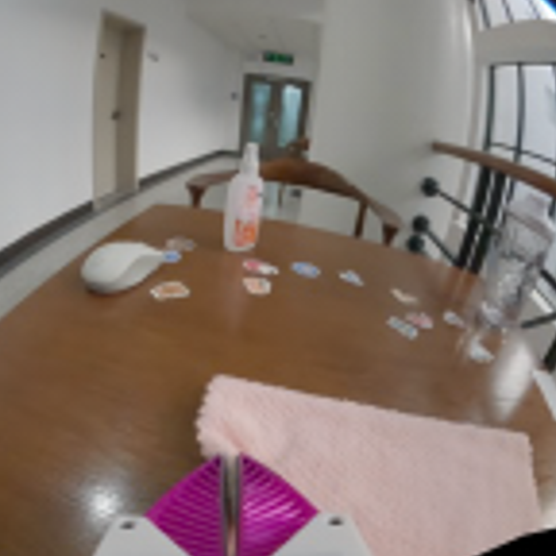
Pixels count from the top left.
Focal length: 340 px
Give me the range from the camera to the spot at column 411, row 140.
Options: 686 mm | 1302 mm

1302 mm

Give me the range from the camera to the spot at column 113, row 380.
Options: 133 mm | 80 mm | 48 mm | 220 mm

220 mm

Give me the range from the camera to the spot at column 445, row 225.
Options: 5093 mm | 1524 mm | 2786 mm

1524 mm

Give me the range from the camera to the spot at column 13, row 511.
Options: 37 mm | 62 mm | 107 mm

107 mm

Give me the range from the camera to the spot at column 52, row 519.
Options: 114 mm | 162 mm

114 mm

Give me the range from the camera to the spot at column 465, row 515.
Options: 151 mm | 106 mm

151 mm

The spot at column 13, row 511 and the spot at column 445, row 225: distance?
Options: 958 mm | 1775 mm

1775 mm

Let me check the distance from the spot at column 113, row 380 to the spot at column 52, row 519.
Options: 247 mm | 514 mm | 118 mm

118 mm

